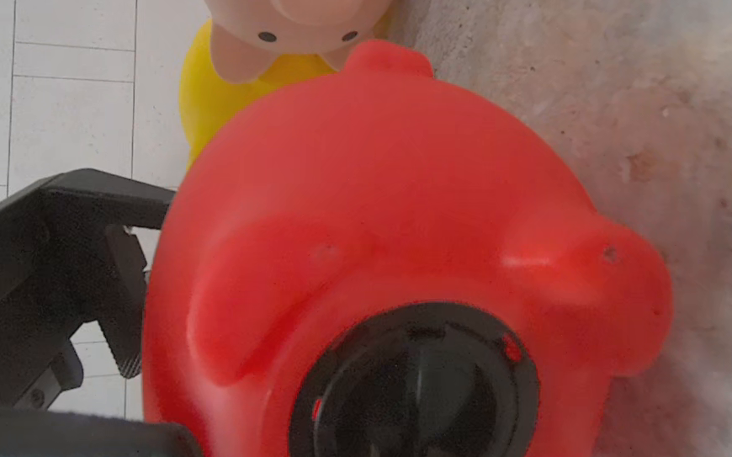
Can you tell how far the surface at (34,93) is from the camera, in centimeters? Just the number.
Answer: 70.7
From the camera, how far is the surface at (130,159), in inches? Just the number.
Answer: 29.0
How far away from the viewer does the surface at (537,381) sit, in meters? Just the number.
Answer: 0.097
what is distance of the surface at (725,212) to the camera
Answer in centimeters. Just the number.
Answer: 10.3
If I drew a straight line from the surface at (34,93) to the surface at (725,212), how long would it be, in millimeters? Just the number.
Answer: 781
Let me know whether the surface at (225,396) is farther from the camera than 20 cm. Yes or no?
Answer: No.
